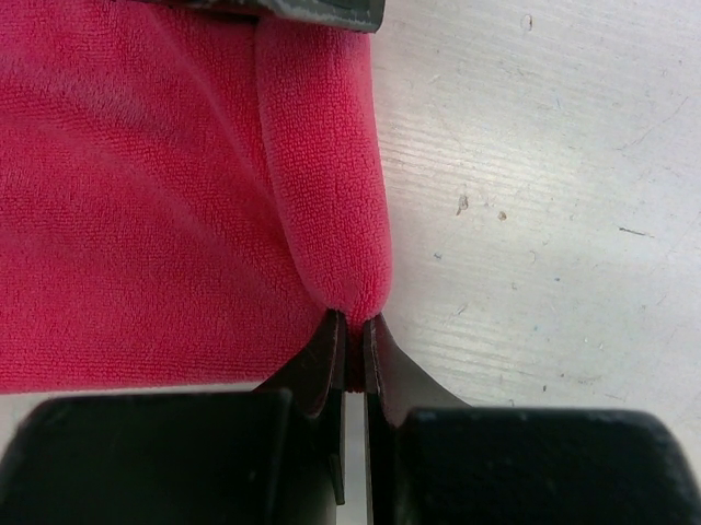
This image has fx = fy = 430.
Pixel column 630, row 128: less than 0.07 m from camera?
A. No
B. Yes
A
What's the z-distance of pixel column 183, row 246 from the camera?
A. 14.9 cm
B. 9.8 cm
A
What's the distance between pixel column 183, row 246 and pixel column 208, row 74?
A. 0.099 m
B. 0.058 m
B
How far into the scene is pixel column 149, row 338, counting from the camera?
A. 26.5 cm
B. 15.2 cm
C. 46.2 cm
B
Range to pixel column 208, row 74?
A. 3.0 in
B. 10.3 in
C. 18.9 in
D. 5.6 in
D
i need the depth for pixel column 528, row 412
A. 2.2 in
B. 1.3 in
B
